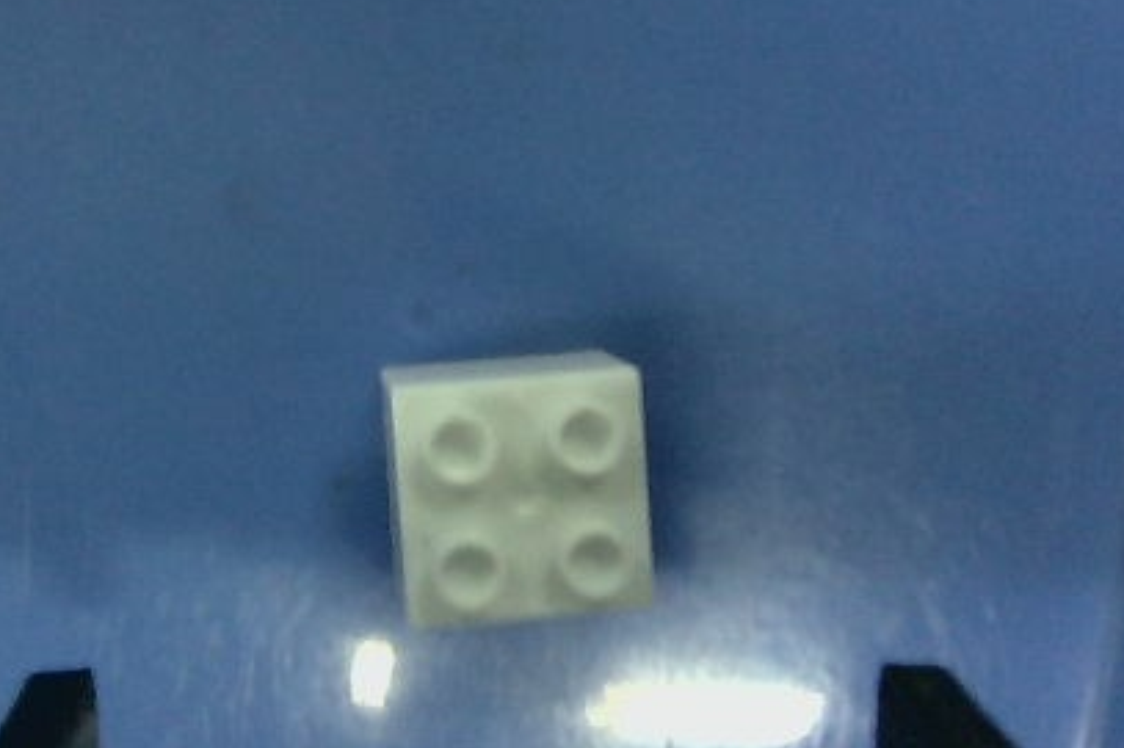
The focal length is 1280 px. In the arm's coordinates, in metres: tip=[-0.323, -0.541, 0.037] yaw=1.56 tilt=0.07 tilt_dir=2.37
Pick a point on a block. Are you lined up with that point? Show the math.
Block: pixel (517, 454)
Spot straight below the gripper: (472, 614)
Offset right in the image ≈ 0.008 m
Offset up in the image ≈ 0.023 m
Image right, in the arm's axes = (cos(yaw), sin(yaw)) = (cos(1.56), sin(1.56)) = (0.011, 1.000)
Image up, in the arm's axes = (-sin(yaw), cos(yaw)) = (-1.000, 0.011)
Move = offset right × image right + offset up × image up = 0.008 × (0.011, 1.000) + 0.023 × (-1.000, 0.011) = (-0.023, 0.008) m
New position = tip + move = (-0.323, -0.541) + (-0.023, 0.008) = (-0.346, -0.533) m
Distance to move = √((-0.023)² + 0.008²) = 0.024 m
Lined up (within 0.02 m)? 0.024 ≥ 0.02, so no
